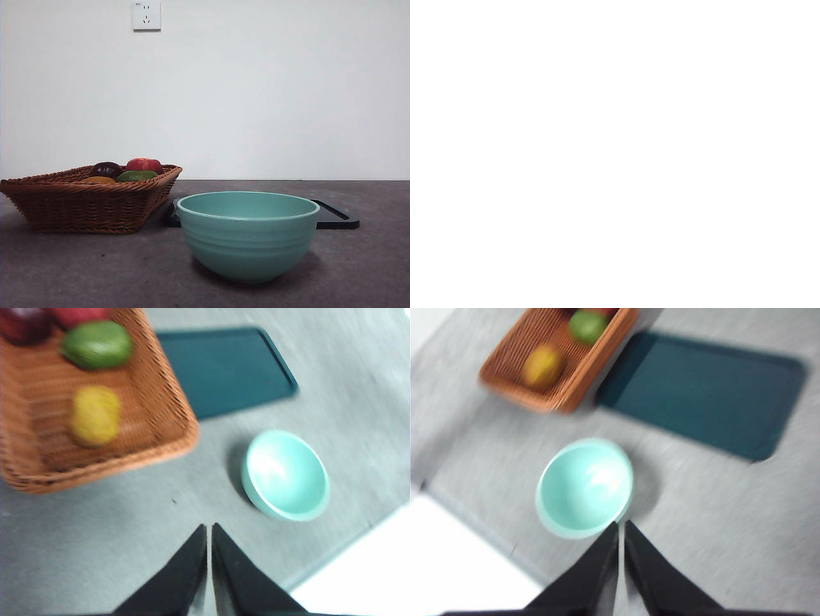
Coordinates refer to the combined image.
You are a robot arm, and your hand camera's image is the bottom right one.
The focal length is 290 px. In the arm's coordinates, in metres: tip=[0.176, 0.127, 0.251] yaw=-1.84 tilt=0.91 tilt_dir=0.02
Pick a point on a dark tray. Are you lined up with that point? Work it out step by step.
Dark tray: at (705, 392)
Going straight down, the gripper lands at: (690, 584)
Offset right in the picture ≈ 0.047 m
Offset up in the picture ≈ 0.244 m
Picture right, in the arm's axes = (cos(yaw), sin(yaw)) = (cos(-1.84), sin(-1.84)) = (-0.266, -0.964)
Picture up, in the arm's axes = (-sin(yaw), cos(yaw)) = (0.964, -0.266)
Move = offset right · picture right + offset up · picture up = 0.047 · (-0.266, -0.964) + 0.244 · (0.964, -0.266) = (0.223, -0.110) m
Target = tip + move = (0.176, 0.127) + (0.223, -0.110) = (0.399, 0.017) m
Length of the move = √(0.223² + (-0.110)²) = 0.249 m
Lined up (within 0.02 m)? 0.249 ≥ 0.02, so no
